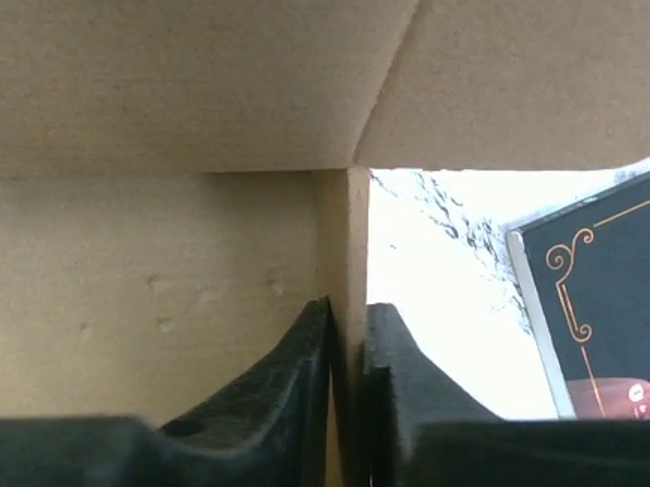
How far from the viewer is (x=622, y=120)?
83 millimetres

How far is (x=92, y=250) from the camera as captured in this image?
0.152 meters

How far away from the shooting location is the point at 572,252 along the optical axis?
17.0 centimetres

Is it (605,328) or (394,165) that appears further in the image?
(605,328)

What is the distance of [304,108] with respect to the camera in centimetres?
8.3

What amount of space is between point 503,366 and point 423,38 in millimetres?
137

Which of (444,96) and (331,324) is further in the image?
(331,324)

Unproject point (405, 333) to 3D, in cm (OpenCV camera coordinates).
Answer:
(1.6, 1.8, 11.8)

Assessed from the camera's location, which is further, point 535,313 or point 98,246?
point 535,313

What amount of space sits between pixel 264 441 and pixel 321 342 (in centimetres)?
5.1

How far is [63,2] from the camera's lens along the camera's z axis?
0.196ft

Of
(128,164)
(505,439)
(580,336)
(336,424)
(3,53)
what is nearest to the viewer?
(505,439)

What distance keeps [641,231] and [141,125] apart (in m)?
0.151

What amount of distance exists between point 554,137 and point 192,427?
0.067 meters

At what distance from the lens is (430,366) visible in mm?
99

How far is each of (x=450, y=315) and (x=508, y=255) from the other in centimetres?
2.6

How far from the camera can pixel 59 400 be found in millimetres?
156

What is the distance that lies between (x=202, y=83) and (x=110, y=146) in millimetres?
24

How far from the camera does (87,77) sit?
2.87 inches

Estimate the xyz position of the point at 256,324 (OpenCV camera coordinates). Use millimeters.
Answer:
(-18, 22, 161)

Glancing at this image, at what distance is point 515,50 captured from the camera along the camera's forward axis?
69 mm

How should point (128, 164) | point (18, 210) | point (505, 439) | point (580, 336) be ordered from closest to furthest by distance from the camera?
point (505, 439) → point (128, 164) → point (18, 210) → point (580, 336)

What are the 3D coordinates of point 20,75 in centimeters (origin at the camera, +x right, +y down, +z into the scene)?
(-3.5, -2.0, 7.1)
